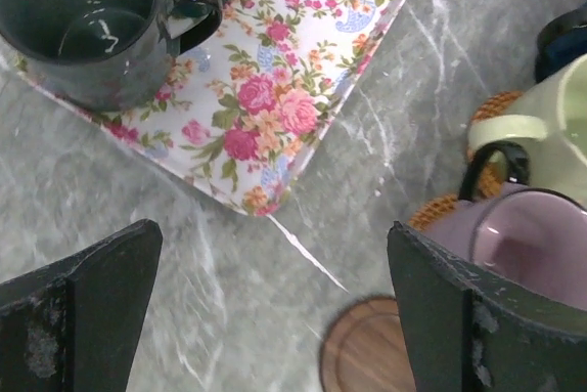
Question: Where is the rectangular floral-patterned tray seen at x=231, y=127 left-right relative to the gripper fingers, and how far? Give it in cm.
Answer: left: 3.8

Question: How much approach distance remains between the fingertips and the rectangular floral-patterned tray? Give it in cm.
Answer: 15.1

Question: Fingertips: closer than 10 cm to the dark brown wooden disc coaster seen at x=367, y=378?
Answer: no

